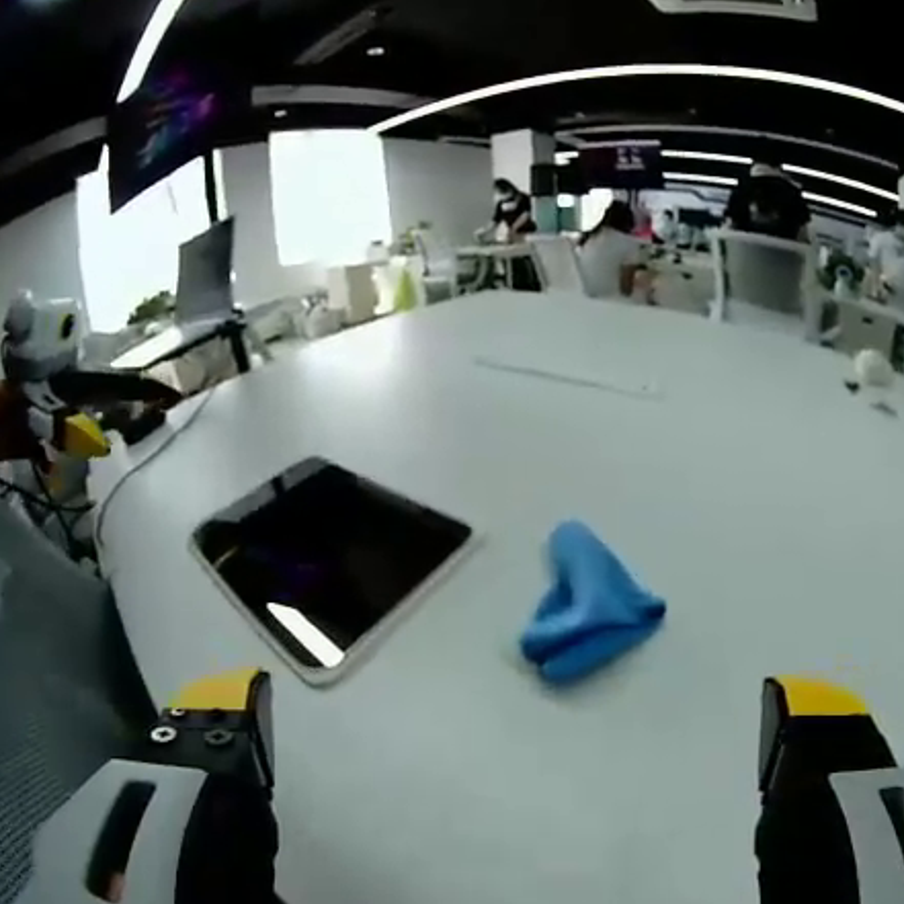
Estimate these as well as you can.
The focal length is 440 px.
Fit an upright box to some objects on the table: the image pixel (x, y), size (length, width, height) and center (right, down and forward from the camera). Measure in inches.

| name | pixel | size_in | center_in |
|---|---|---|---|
| blue cloth | [591, 613] | [3.6, 3.3, 1.2] | [2.6, 3.3, 9.1] |

